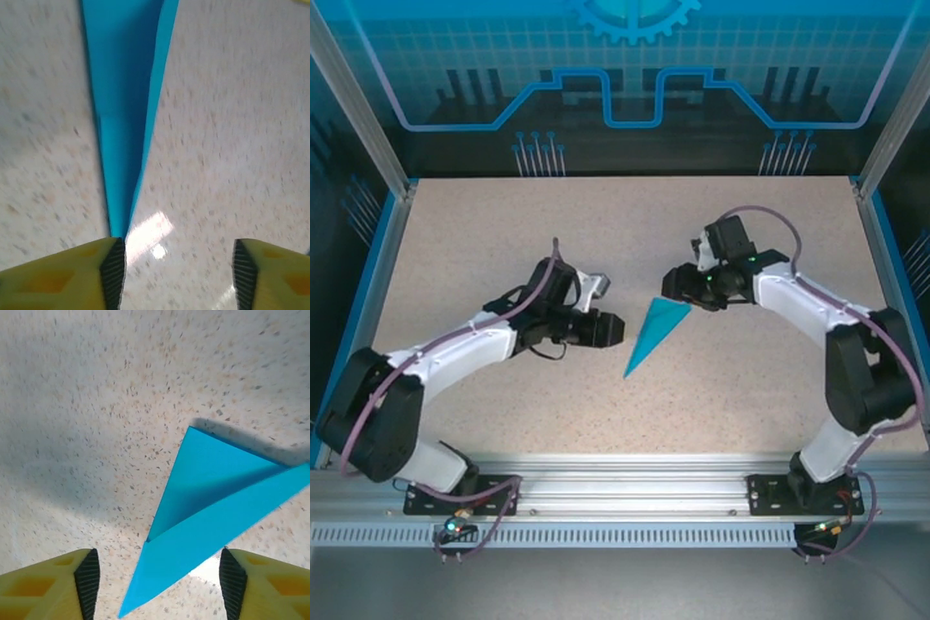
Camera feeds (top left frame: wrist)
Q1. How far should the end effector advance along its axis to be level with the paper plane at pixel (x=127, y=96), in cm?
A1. 12.8 centimeters.

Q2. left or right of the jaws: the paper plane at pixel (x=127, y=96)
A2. Left.

